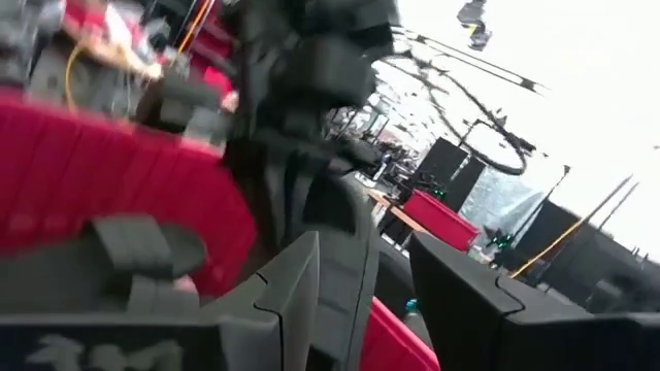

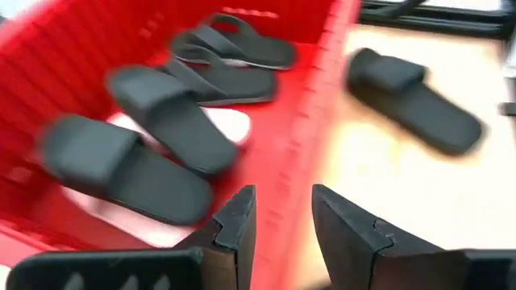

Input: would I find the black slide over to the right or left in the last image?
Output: left
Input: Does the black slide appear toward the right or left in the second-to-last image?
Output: left
